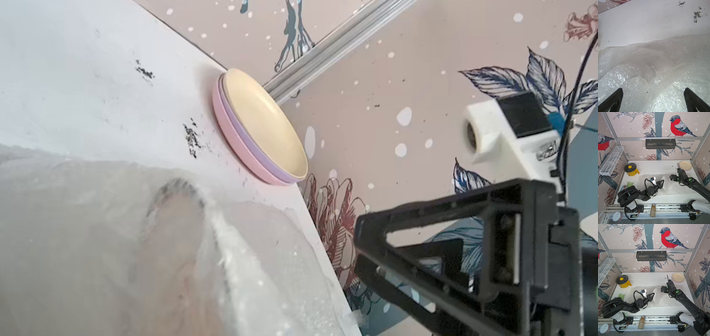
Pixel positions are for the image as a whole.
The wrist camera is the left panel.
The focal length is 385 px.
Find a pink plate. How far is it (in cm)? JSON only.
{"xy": [226, 126], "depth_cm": 53.5}
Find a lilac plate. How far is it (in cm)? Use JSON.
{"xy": [257, 154], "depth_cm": 53.0}
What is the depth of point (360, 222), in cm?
18.5
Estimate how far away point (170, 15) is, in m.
0.632
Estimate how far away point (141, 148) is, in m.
0.378
